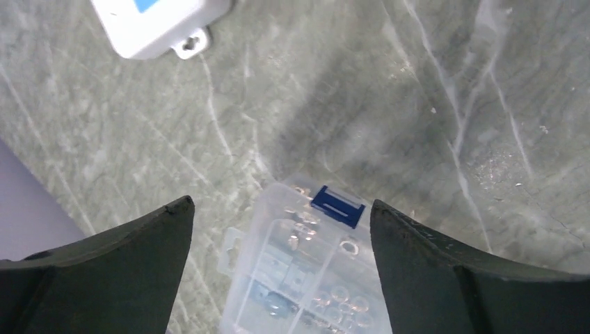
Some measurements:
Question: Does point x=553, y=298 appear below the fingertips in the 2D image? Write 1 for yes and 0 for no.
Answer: 1

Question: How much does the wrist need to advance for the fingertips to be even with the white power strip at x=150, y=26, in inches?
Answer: 3.6 in

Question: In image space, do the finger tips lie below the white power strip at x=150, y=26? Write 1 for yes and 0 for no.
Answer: 1

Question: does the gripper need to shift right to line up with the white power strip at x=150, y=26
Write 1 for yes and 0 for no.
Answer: 0

